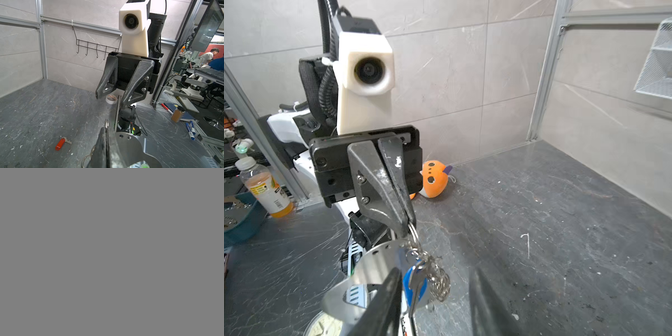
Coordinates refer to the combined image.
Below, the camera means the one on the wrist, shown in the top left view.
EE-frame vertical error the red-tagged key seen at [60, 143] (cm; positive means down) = +32
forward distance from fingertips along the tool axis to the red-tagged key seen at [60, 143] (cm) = 19
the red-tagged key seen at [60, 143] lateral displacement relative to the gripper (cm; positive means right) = -20
